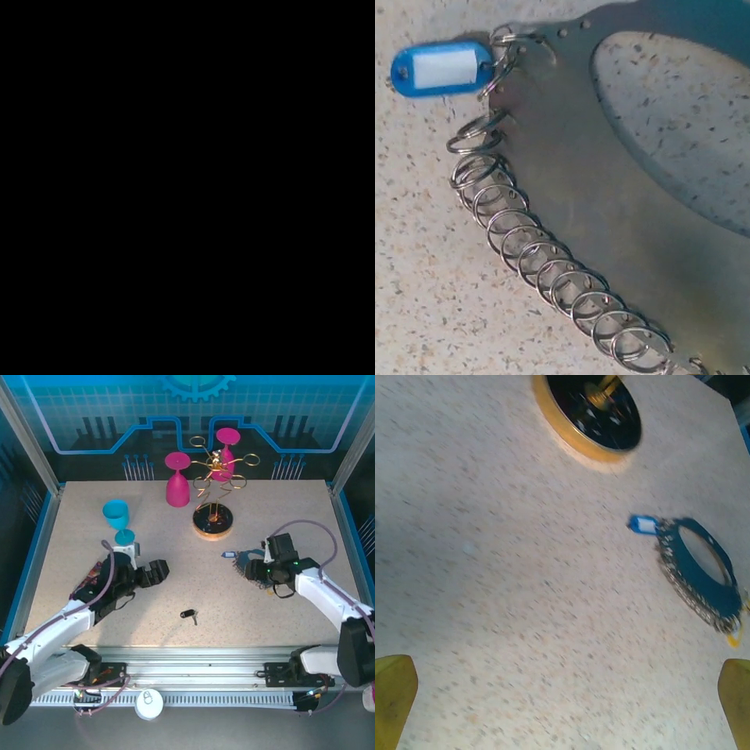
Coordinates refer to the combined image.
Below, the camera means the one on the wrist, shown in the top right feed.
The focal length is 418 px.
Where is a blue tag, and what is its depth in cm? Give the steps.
Pixel: (441, 68)
Edge pixels: (440, 43), (444, 95)
Span in the image = sqrt((444 - 440)^2 + (95 - 43)^2) = 52 px
True span ≈ 2.2 cm
Distance = focal length * true span / span in the image = 418 * 2.2 / 52 = 17.7 cm
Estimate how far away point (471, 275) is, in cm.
18.0
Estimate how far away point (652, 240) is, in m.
0.16
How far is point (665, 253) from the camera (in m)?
0.16
